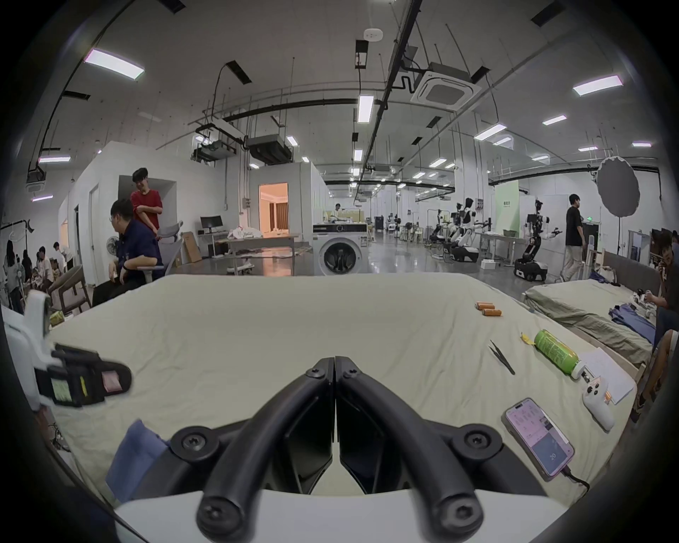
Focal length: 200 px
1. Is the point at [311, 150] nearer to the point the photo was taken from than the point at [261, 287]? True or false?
false
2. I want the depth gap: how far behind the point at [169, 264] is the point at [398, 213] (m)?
6.36
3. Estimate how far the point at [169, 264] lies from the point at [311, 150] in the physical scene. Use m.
8.56
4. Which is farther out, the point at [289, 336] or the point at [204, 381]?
point at [289, 336]
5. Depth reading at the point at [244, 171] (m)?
6.06
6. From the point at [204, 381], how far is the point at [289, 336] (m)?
0.25
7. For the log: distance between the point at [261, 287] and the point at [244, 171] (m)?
6.99
